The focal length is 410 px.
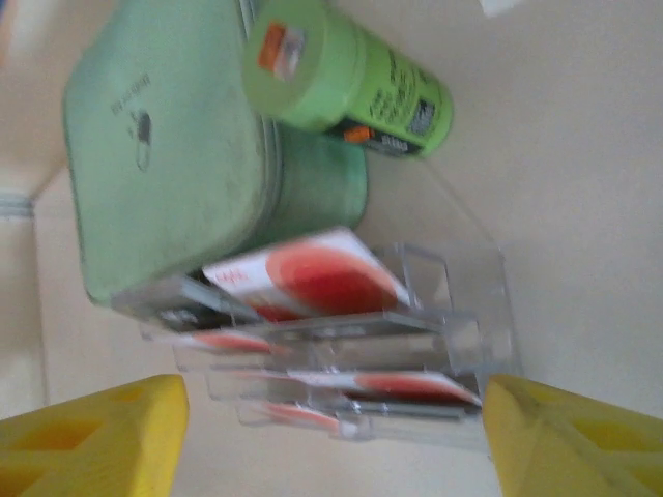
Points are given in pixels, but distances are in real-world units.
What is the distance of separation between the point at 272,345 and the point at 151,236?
123 millimetres

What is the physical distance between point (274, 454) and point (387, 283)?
23.9cm

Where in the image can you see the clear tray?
(471, 300)

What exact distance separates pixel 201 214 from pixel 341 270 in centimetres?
11.2

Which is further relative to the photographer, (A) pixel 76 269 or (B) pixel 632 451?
(A) pixel 76 269

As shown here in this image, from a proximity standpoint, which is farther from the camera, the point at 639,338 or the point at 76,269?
the point at 76,269

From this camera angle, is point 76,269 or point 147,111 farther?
point 76,269

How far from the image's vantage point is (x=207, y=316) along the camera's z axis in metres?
0.217

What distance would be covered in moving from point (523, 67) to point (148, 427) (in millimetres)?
217

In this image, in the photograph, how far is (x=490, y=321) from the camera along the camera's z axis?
21.2 cm

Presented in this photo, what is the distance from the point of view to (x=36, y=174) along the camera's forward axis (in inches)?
26.93

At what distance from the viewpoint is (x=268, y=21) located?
0.162 meters

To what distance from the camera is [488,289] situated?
212mm

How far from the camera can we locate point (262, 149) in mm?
193

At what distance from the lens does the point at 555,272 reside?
191 mm

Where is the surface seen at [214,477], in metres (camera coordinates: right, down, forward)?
(-0.106, 0.213, 0.375)

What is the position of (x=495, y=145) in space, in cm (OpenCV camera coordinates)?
(8.6, -5.3, 20.9)

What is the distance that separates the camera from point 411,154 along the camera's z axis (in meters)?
0.227
